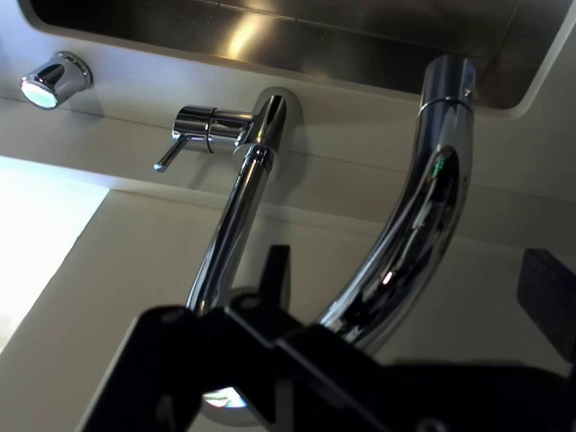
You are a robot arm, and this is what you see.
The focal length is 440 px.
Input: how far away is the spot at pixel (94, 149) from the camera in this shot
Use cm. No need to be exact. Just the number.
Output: 53
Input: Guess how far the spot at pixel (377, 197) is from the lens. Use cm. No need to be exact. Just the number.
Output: 53
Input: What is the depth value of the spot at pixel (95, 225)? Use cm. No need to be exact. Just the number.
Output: 49
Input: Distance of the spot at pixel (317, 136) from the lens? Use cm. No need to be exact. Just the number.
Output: 54
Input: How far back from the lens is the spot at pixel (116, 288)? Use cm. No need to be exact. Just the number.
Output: 44
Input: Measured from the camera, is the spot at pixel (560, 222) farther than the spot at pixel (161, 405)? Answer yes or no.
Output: yes
